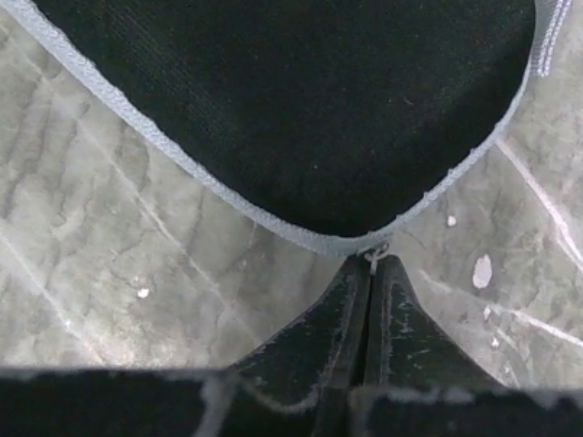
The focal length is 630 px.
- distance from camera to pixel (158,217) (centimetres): 15
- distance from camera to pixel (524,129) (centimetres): 16
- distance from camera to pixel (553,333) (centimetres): 16
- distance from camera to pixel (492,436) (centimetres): 3
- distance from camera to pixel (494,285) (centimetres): 16
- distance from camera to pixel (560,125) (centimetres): 16
